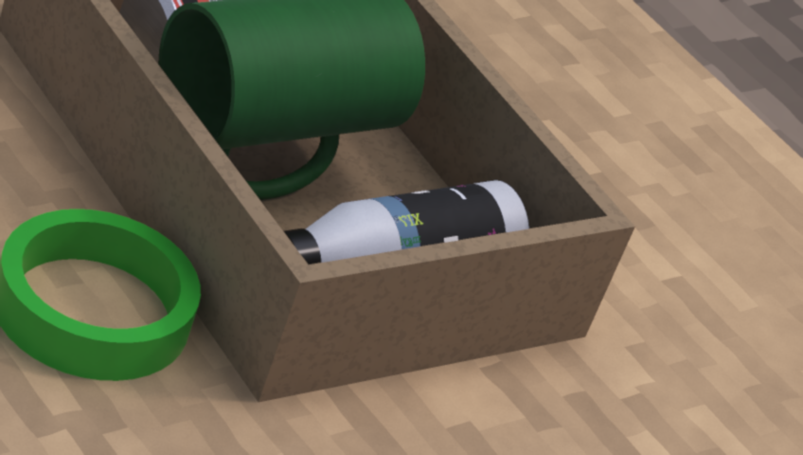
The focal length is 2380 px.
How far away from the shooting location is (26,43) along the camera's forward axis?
126.6 cm

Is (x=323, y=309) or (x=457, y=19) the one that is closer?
(x=323, y=309)

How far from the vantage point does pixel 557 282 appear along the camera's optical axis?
3.879ft

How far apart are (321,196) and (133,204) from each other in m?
0.11

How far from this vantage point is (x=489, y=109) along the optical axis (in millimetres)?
1255

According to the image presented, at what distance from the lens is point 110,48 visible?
1.19 m

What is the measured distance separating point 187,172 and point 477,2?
37.0 centimetres

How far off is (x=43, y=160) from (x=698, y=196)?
38.6 cm

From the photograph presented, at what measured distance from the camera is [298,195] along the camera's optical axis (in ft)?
4.09

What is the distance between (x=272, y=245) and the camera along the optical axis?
108.8 cm

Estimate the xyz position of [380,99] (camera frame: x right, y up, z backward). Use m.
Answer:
(-0.011, 0.065, -1.202)

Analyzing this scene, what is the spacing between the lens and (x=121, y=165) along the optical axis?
119.6cm

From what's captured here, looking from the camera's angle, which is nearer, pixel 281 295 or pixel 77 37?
pixel 281 295

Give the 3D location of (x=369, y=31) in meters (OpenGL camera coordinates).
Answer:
(-0.016, 0.098, -1.194)

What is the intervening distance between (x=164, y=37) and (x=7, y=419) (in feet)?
0.77

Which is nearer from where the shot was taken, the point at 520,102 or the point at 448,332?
the point at 448,332

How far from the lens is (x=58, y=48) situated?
4.056ft
